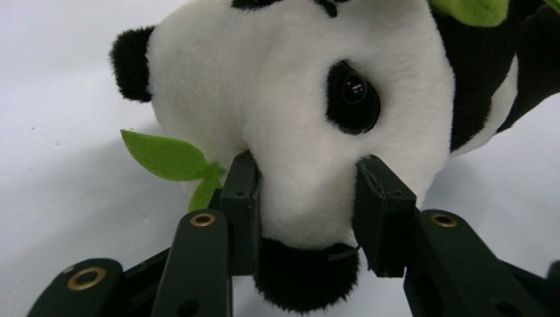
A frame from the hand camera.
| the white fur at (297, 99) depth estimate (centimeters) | 10.2 |
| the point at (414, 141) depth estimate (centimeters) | 9.6 |
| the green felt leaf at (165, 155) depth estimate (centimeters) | 10.3 |
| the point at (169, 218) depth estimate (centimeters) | 14.1 |
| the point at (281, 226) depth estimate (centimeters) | 9.2 |
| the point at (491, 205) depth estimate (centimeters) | 21.8 |
